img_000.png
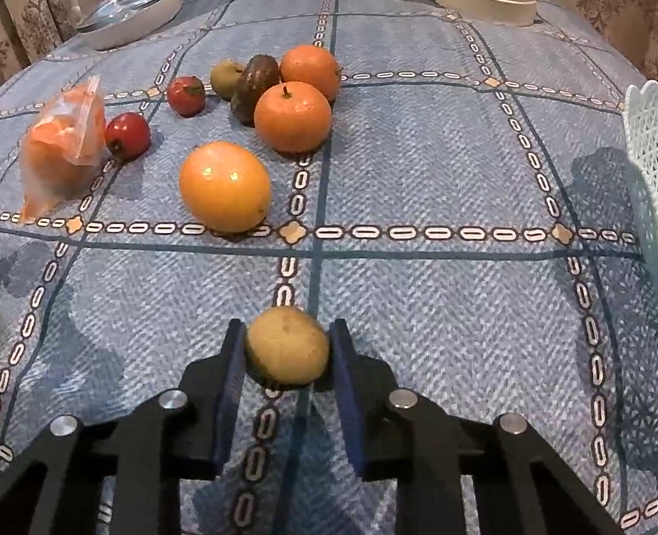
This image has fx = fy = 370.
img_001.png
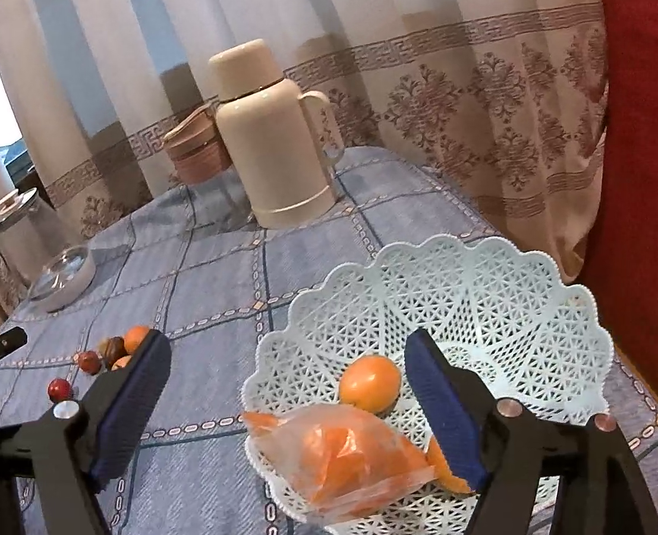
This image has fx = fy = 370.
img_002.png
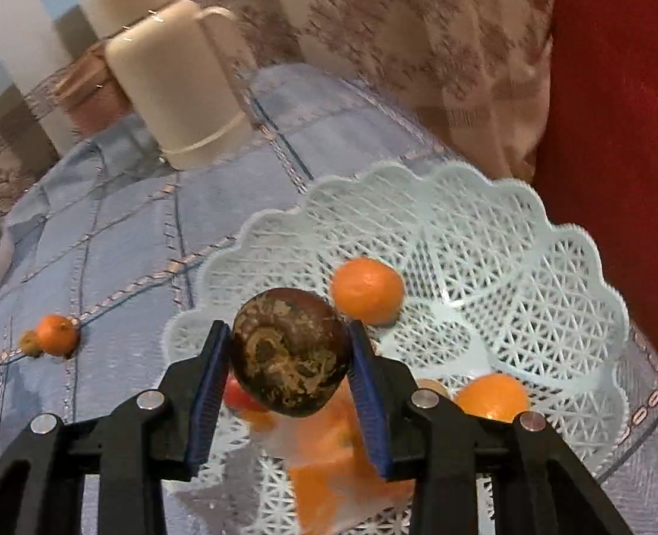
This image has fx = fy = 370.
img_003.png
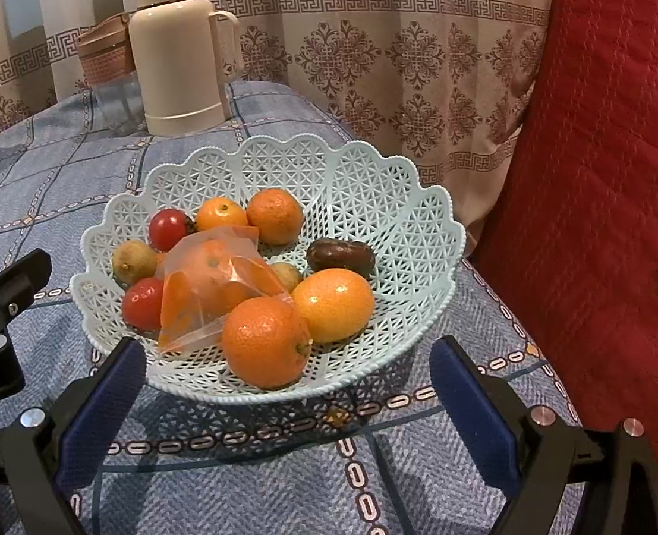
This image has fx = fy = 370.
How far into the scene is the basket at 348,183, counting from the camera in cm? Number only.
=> 26.4
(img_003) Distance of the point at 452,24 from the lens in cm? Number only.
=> 66.1
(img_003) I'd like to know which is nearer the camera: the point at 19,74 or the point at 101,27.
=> point at 101,27
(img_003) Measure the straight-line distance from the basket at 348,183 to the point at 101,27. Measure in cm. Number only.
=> 40.1
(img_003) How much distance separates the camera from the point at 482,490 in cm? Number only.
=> 12.6
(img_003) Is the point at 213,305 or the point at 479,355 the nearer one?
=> point at 213,305
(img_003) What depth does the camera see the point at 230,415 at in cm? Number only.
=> 16.3
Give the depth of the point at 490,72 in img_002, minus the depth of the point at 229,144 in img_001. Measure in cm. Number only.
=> 24.2
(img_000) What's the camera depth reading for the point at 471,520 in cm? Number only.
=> 9.2
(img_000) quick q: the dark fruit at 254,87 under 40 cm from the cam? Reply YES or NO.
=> YES.
